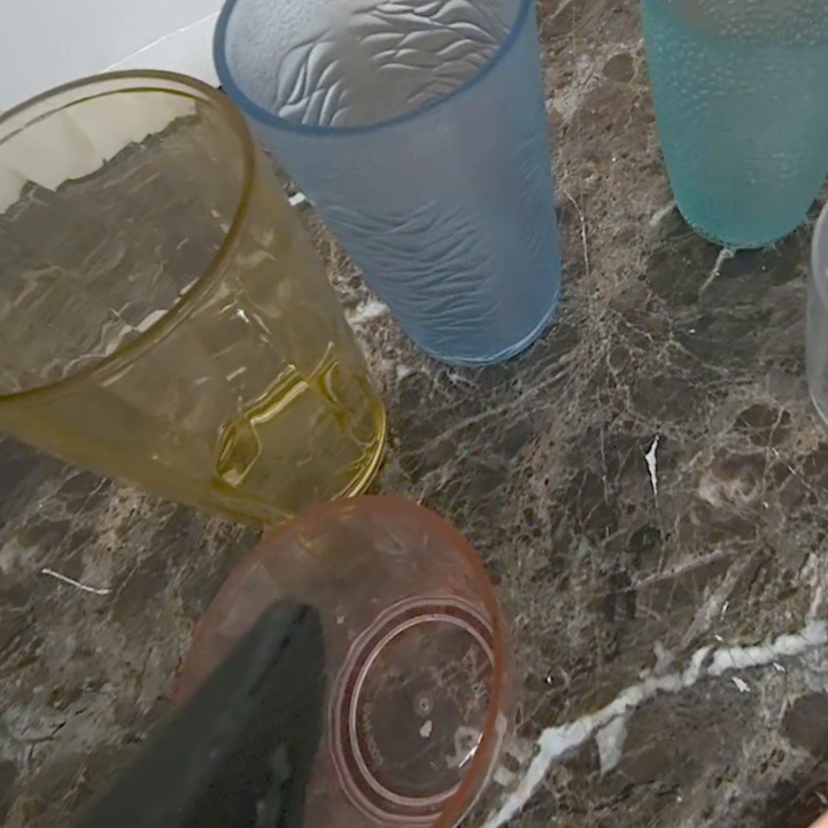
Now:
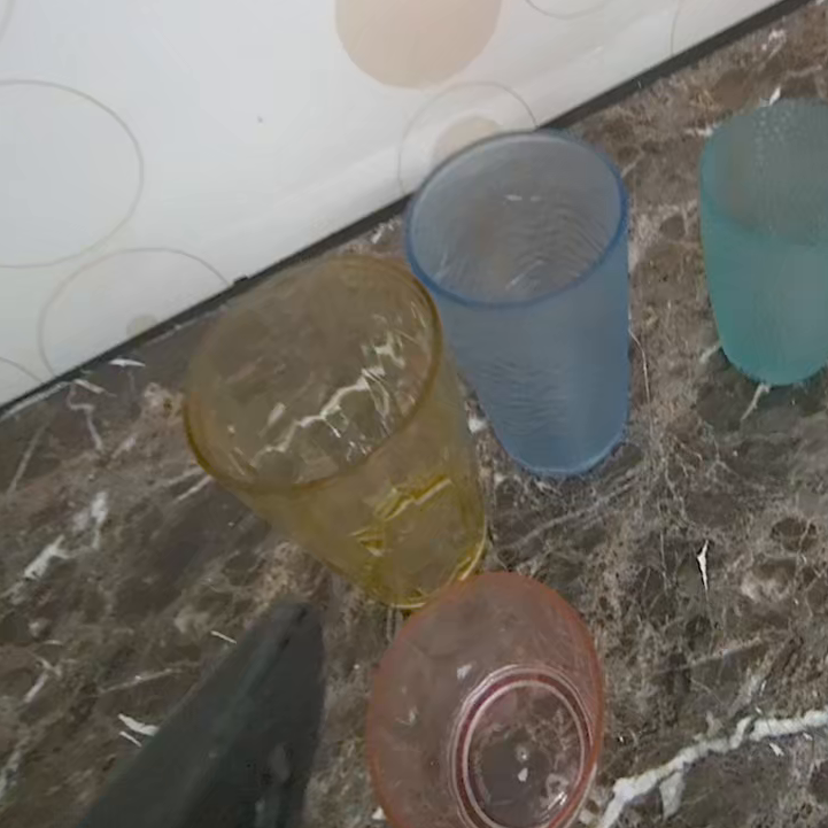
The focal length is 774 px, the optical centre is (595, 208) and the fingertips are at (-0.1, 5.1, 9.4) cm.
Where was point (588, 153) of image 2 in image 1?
out of view
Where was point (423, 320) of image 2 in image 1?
[244, 156]
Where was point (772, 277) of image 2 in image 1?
[736, 113]
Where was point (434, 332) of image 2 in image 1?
[251, 167]
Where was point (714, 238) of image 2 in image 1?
[662, 58]
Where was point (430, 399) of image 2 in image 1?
[233, 253]
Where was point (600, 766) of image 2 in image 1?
[516, 716]
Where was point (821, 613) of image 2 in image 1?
[796, 518]
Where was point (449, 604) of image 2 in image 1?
[320, 530]
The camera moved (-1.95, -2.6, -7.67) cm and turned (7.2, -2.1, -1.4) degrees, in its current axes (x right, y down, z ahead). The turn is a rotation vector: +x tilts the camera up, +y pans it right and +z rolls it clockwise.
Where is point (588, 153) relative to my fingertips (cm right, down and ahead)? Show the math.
In image 1: out of view, so can't triangulate
Estimated depth ≈ 30.1 cm
Right of the camera = (x - centre x) * depth / focal length = (588 - 595) * 30.1 / 774 = -0.3 cm
Down from the camera = (y - centre y) * depth / focal length = (153 - 208) * 30.1 / 774 = -2.1 cm
From the fingertips = (right, down, depth) - fingertips = (-0.3, -2.1, 30.1) - (-0.1, 5.1, 9.4) = (-0.2, -7.2, 20.7) cm
If I closed now, would that point be between the fingertips? no
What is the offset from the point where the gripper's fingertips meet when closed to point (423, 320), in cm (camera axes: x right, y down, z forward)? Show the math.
In image 1: (244, 156)
Lens distortion: small
With the camera's turn undone = (244, 156) rotated by (-7.2, 2.1, 1.4) degrees = (278, 245)
Disparity in x = 278 - 423 = -145 px
Pixels from centre = 278 - 595 = -317 px
Depth = (focal length * move right - pixels from centre * move ahead) / disparity = (774 * (-1.95) - (-317) * (-7.67)) / (-145) = (-1509.3 - 2431.39) / (-145) = -3940.69 / (-145) = 27.2 cm
Right of the camera ≈ -6.1 cm
Down from the camera ≈ 3.7 cm
From the fingertips = (right, down, depth) - fingertips = (-6.1, 3.7, 27.2) - (-0.1, 5.1, 9.4) = (-6.0, -1.4, 17.8) cm
If I closed now, would that point be between the fingertips? no
